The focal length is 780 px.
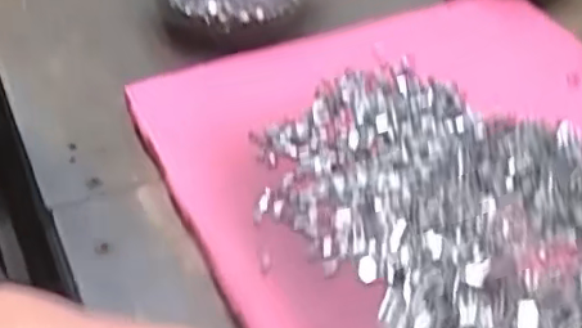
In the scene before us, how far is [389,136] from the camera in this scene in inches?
16.35

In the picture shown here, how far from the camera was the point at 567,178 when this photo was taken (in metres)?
0.395

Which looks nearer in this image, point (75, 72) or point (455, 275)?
point (455, 275)

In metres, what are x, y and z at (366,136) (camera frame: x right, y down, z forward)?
(0.039, -0.014, 0.414)

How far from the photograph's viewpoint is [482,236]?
1.210 ft

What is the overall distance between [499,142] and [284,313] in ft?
0.499

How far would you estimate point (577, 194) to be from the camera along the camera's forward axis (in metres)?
0.388

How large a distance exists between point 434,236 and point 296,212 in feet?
0.212

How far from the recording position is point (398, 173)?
395mm

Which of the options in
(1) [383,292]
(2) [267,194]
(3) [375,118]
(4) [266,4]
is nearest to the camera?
(1) [383,292]

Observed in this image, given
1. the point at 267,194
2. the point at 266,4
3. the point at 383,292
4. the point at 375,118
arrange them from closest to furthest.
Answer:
the point at 383,292, the point at 267,194, the point at 375,118, the point at 266,4

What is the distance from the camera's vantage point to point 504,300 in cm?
33.6

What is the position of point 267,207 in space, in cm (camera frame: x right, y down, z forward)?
(-1.2, 2.1, 37.5)

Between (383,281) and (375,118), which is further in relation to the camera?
(375,118)

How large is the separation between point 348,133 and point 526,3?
180 mm

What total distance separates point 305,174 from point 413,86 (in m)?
0.090

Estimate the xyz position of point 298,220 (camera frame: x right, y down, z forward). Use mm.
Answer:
(3, 27, 369)

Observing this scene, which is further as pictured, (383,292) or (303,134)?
(303,134)

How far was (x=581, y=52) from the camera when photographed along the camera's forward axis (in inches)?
19.27

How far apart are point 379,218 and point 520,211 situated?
0.068 m

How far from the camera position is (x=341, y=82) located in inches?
17.22

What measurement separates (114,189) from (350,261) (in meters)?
0.132

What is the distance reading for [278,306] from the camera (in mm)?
345
